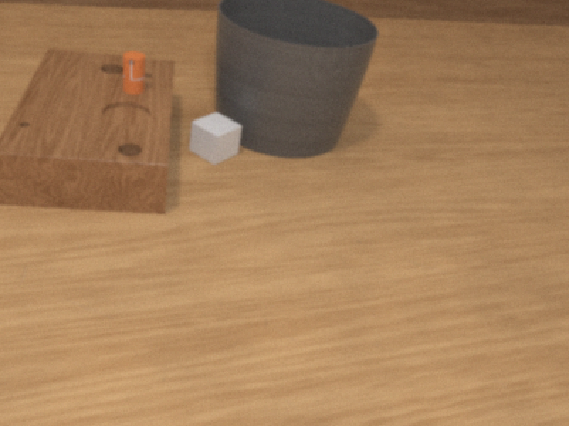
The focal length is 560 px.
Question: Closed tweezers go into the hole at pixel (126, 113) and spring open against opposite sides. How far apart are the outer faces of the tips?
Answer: Around 3.7 cm

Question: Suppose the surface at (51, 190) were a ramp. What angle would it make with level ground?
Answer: Around 90°

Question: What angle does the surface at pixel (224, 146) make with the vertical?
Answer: Around 0°

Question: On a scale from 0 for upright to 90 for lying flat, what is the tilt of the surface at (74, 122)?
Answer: Around 90°

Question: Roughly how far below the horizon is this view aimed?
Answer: Around 36°

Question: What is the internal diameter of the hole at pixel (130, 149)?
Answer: Around 1.6 cm

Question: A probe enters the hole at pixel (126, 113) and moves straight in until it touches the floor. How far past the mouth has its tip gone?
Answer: Around 0.4 cm

